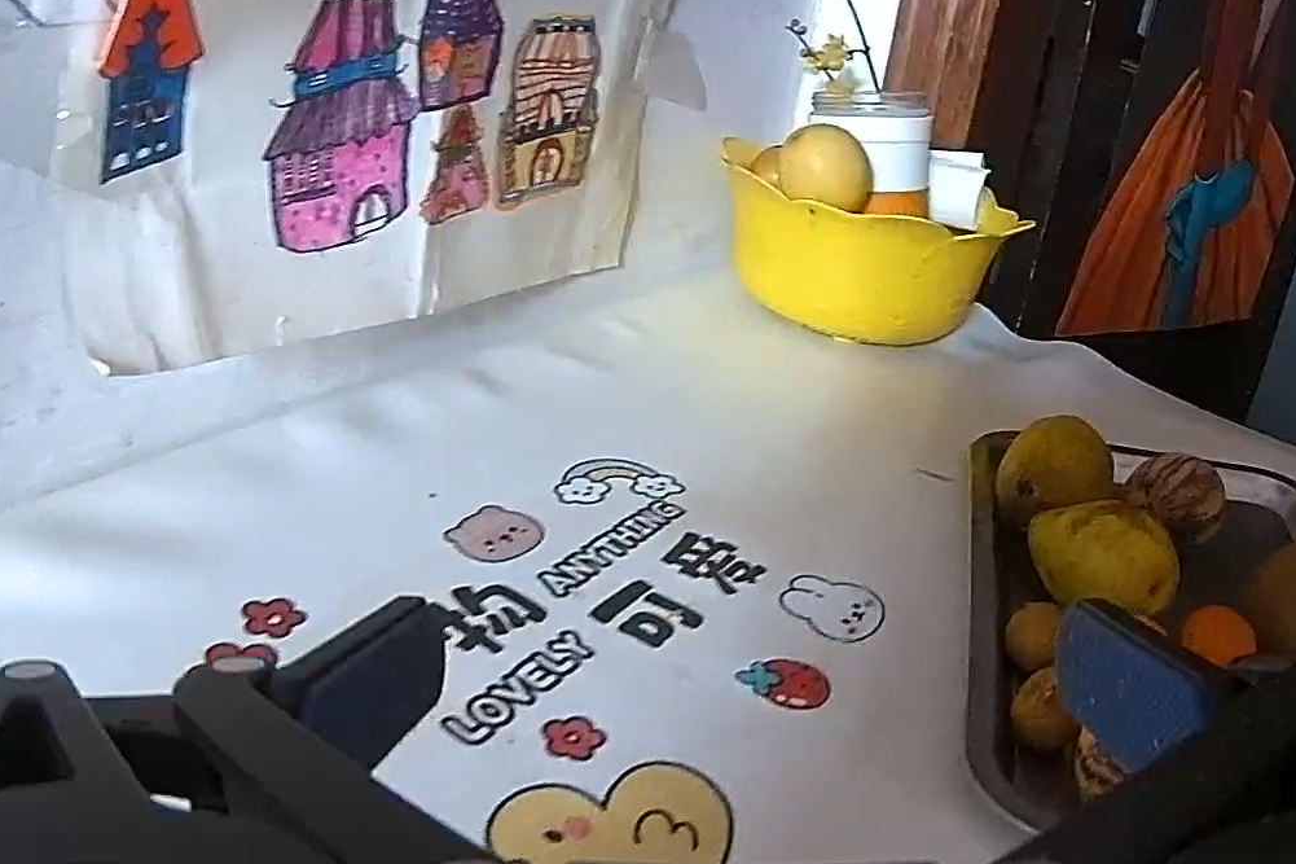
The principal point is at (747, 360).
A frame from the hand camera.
Estimate the offset from the camera to the sticker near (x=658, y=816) in centimetres, expressed along x right, y down, z forward.
-2.5, 12.2, 24.6
